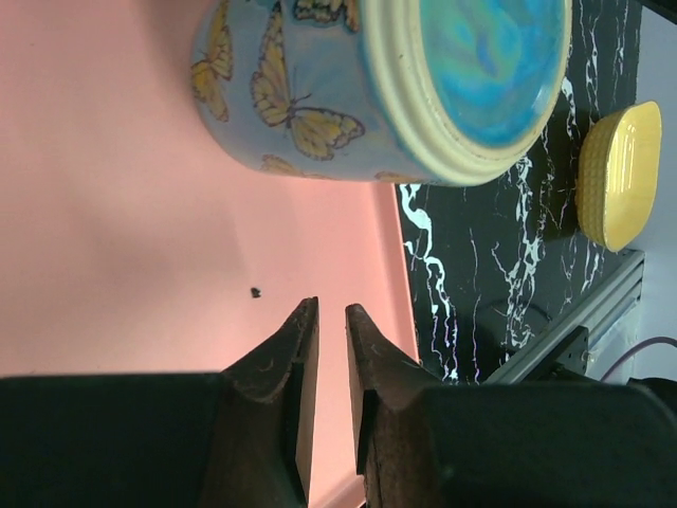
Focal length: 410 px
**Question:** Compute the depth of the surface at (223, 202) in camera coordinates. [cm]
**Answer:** 18.6 centimeters

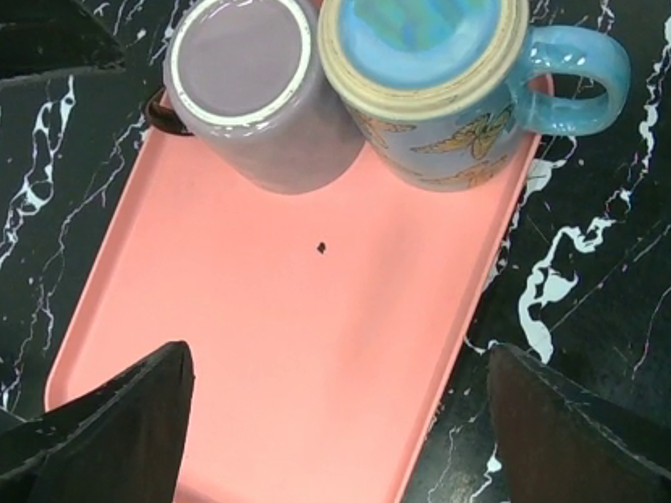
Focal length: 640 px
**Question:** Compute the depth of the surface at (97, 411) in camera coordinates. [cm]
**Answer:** 10.1 centimeters

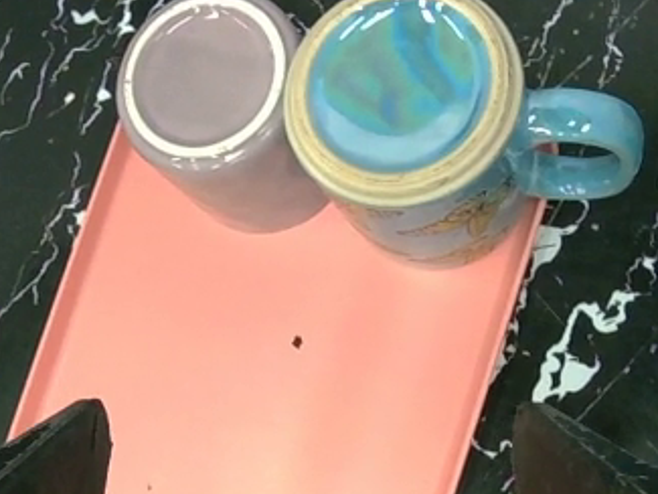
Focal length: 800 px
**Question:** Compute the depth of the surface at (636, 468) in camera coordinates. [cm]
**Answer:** 10.7 centimeters

